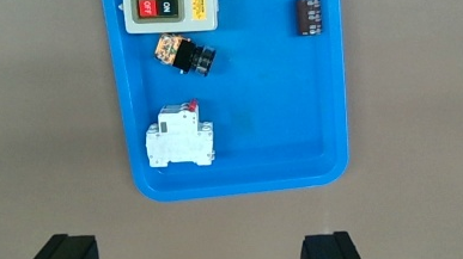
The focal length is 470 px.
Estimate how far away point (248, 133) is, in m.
0.587
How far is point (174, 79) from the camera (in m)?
0.567
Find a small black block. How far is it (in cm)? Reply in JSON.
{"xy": [309, 16], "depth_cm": 52.2}
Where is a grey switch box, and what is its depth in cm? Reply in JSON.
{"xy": [172, 6], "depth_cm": 49.3}
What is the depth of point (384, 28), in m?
0.554
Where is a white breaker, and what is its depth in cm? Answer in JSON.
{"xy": [181, 143], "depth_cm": 54.8}
